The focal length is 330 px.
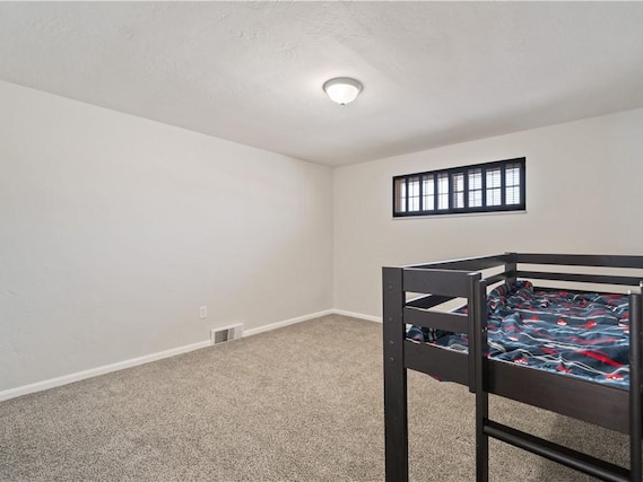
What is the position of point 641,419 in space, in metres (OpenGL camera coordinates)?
(0.84, -0.47, -0.83)

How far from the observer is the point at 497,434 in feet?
3.56

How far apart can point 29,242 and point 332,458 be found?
2.58 metres

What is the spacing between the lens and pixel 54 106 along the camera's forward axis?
2.55 m

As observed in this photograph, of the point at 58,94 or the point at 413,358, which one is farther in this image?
the point at 58,94

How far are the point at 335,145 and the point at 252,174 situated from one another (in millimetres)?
1026

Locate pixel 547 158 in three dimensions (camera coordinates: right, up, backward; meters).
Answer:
(2.15, 0.78, -3.04)

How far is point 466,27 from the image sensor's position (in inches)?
64.5

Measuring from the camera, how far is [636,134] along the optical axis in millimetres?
2616

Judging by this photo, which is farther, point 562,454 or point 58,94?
point 58,94

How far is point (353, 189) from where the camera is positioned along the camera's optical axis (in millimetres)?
4660

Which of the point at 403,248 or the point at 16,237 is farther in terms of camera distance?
the point at 403,248

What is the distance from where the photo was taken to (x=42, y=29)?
175cm

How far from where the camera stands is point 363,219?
14.9 ft

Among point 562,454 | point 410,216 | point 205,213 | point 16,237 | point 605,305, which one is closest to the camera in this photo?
point 562,454

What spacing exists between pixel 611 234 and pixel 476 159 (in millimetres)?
1390

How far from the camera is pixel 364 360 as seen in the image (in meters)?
2.94

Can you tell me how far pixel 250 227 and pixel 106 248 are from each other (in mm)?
1443

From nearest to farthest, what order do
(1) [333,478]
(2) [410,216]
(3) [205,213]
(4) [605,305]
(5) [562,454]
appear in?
1. (5) [562,454]
2. (1) [333,478]
3. (4) [605,305]
4. (3) [205,213]
5. (2) [410,216]

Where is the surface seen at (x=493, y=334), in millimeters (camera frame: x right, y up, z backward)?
(709, -387, -1328)

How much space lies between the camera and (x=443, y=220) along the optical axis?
149 inches

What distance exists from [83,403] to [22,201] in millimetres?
1503

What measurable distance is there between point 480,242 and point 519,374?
2681mm
